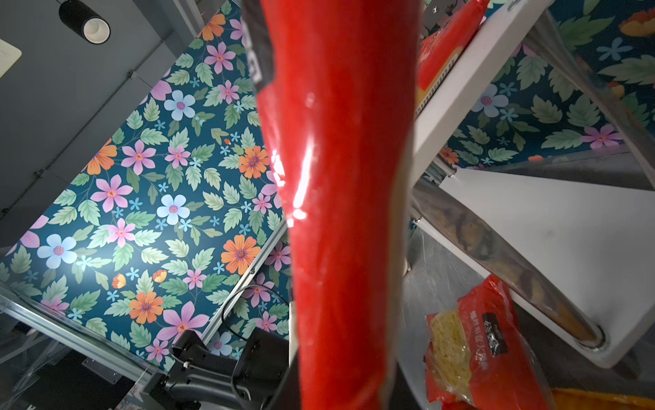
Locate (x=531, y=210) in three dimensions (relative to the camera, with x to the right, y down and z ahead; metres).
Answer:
(0.328, 0.020, 0.399)

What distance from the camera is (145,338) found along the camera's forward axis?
2.234 feet

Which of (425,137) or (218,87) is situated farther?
(218,87)

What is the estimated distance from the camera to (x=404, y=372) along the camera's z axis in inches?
2.75

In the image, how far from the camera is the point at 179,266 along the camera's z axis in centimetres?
70.8

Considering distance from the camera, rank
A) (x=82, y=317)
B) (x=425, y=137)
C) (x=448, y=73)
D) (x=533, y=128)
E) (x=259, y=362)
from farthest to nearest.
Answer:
(x=82, y=317) > (x=533, y=128) > (x=259, y=362) > (x=448, y=73) > (x=425, y=137)

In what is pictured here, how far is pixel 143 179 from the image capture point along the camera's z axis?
0.693 metres

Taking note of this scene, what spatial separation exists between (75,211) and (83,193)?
5.0cm

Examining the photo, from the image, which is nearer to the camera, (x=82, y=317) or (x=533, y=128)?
(x=533, y=128)

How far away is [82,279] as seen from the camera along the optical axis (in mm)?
648

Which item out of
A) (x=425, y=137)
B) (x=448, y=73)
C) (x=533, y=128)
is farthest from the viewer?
(x=533, y=128)

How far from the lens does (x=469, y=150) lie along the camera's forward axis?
69.6 cm

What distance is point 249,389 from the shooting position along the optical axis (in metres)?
0.271

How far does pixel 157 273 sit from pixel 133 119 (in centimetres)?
44.2

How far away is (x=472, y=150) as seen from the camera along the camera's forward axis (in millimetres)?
688

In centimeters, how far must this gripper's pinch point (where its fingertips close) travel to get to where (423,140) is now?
14.7

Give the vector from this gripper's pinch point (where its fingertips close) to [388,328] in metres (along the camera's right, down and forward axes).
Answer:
(0.013, -0.019, -0.035)

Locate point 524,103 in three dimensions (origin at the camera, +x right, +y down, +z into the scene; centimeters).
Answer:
(38.0, -18.6, 48.0)

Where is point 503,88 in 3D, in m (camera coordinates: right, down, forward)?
(0.337, -0.216, 0.481)

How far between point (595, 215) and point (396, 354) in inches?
15.95

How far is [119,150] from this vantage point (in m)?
0.680

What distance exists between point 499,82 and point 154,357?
113.4cm

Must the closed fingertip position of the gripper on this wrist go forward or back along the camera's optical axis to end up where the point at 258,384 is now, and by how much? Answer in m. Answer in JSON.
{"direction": "forward", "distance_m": 0.177}

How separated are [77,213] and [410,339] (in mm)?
960

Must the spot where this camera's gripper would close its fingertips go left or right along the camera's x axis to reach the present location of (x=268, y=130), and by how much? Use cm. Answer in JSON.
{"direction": "left", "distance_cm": 1.7}

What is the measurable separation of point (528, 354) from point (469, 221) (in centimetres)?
22.1

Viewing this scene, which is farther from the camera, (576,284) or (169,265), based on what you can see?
(169,265)
